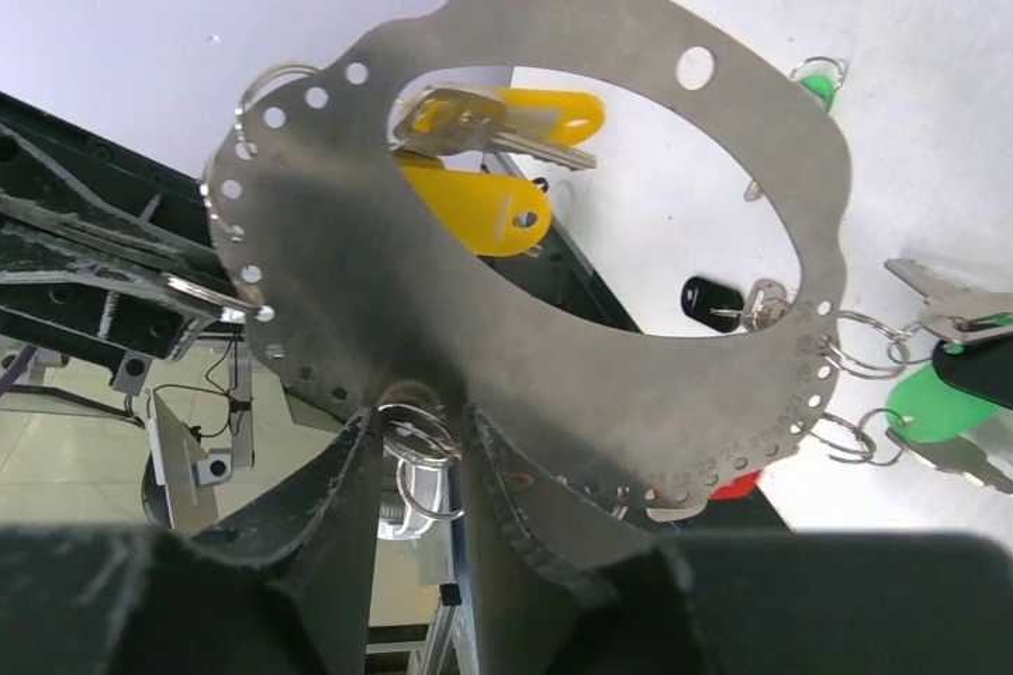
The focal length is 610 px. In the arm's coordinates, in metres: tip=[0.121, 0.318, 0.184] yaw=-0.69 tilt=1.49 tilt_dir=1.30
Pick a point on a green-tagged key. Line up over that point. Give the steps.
Green-tagged key: at (950, 411)
Where the gripper would land: (637, 420)
Offset right in the image ≈ -0.003 m
Offset up in the image ≈ 0.005 m
Image right, in the arm's axes = (cos(yaw), sin(yaw)) = (cos(-0.69), sin(-0.69)) = (0.771, -0.637)
Image up, in the arm's axes = (-sin(yaw), cos(yaw)) = (0.637, 0.771)
Move = offset right * image right + offset up * image up = -0.003 * (0.771, -0.637) + 0.005 * (0.637, 0.771) = (0.001, 0.006) m
Target = tip + move = (0.121, 0.318) + (0.001, 0.006) = (0.122, 0.324) m
Length of the move = sqrt(0.001^2 + 0.006^2) = 0.006 m
Already lined up (within 0.02 m)? 0.006 < 0.02, so yes
